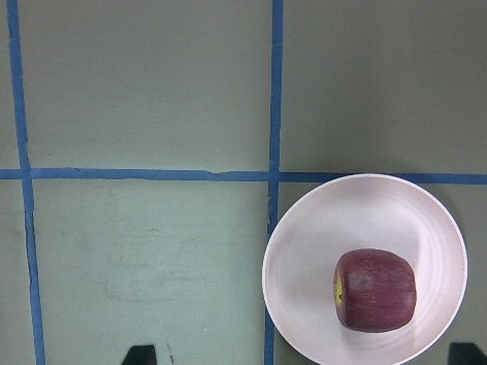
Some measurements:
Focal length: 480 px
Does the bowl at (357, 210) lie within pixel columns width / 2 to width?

yes

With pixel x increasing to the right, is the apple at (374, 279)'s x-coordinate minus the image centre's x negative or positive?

positive

